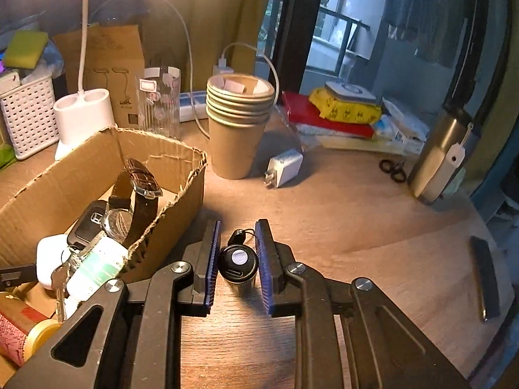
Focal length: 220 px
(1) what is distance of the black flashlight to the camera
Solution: 4.1 inches.
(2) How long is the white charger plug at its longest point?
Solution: 2.2 inches.
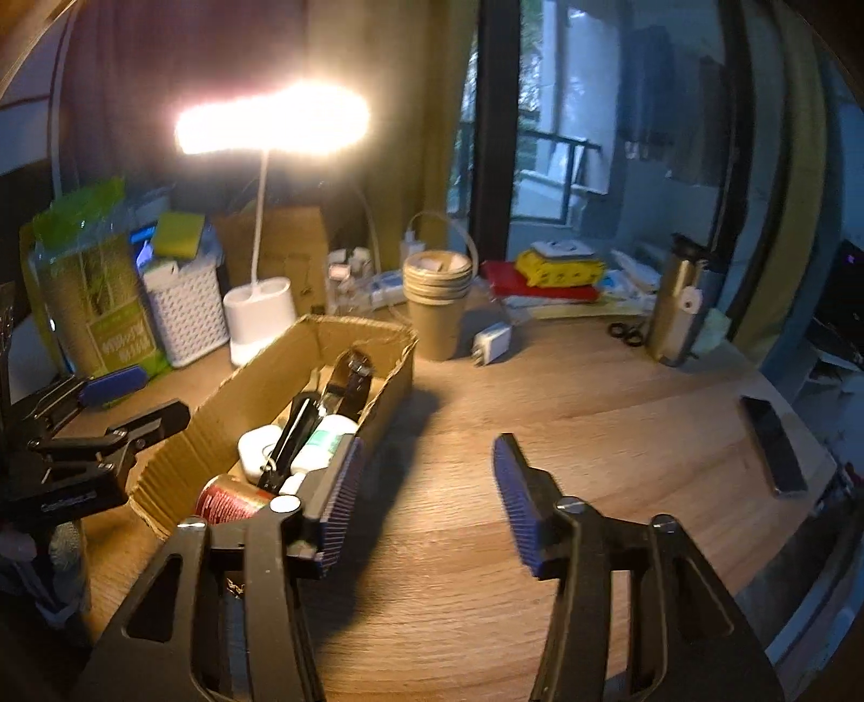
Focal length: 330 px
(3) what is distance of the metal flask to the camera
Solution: 12.9 inches.
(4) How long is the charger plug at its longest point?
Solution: 2.3 inches.
